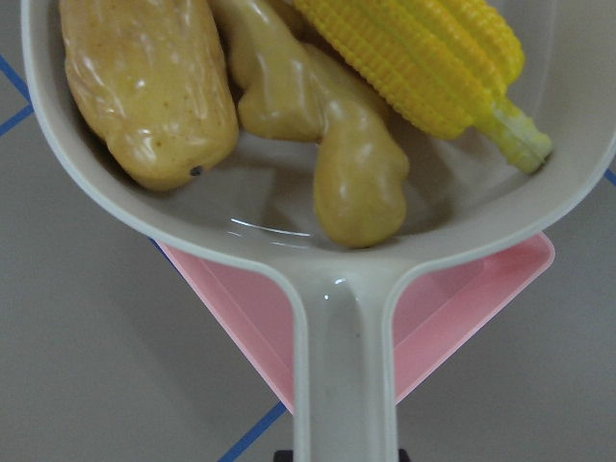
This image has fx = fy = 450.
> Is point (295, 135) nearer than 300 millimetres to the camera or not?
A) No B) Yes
B
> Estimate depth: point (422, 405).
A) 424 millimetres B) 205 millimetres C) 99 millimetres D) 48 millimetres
A
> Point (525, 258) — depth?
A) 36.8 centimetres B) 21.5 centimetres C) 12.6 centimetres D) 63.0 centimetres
A
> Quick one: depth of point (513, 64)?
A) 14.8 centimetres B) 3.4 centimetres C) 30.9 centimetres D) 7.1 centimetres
A
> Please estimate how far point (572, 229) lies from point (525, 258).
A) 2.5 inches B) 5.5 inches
B
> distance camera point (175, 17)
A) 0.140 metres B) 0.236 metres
A
